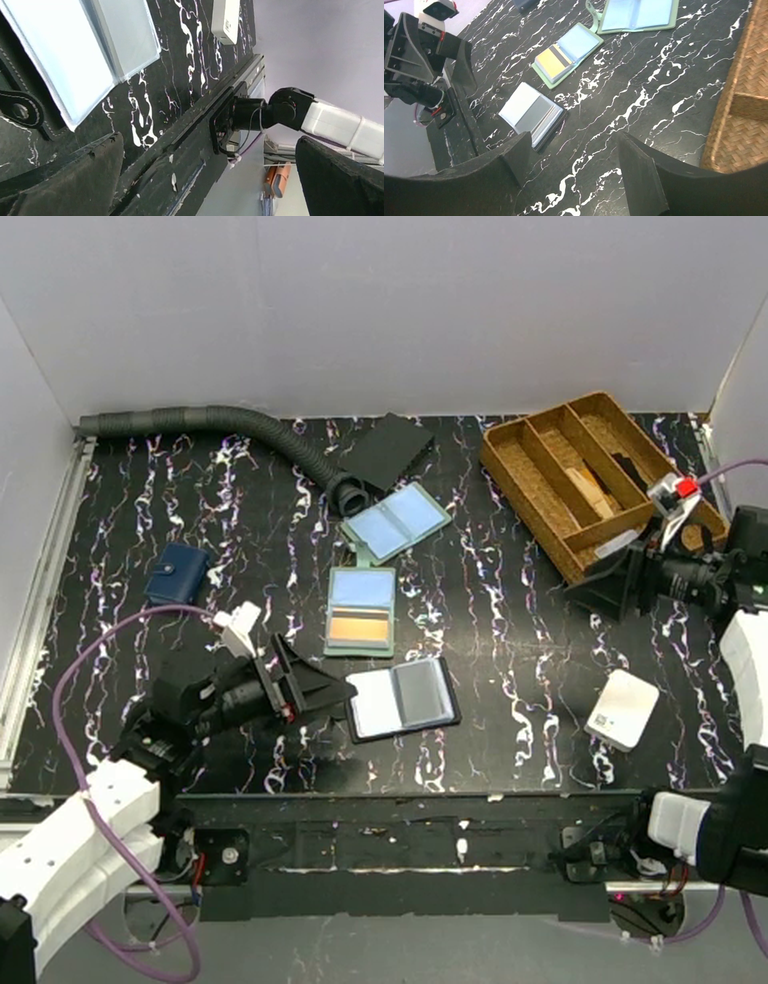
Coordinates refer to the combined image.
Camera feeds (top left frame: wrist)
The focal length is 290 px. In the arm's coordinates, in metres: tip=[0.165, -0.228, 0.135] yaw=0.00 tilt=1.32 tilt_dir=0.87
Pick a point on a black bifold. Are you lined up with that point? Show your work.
Black bifold: pixel (77, 27)
Spot straight below the gripper: (39, 127)
Gap right in the image: about 0.022 m
Gap up in the image: about 0.069 m
Image right, in the arm's axes = (cos(yaw), sin(yaw)) = (cos(0.00), sin(0.00)) = (1.000, 0.000)
Image up, in the arm's axes = (-sin(yaw), cos(yaw)) = (0.000, 1.000)
Move = gap right * image right + gap up * image up = 0.022 * (1.000, 0.000) + 0.069 * (0.000, 1.000) = (0.022, 0.069) m
New position = tip + move = (0.165, -0.228) + (0.022, 0.069) = (0.187, -0.159) m
Distance to move = sqrt(0.022^2 + 0.069^2) = 0.072 m
Lined up (within 0.02 m)? 0.072 >= 0.02, so no
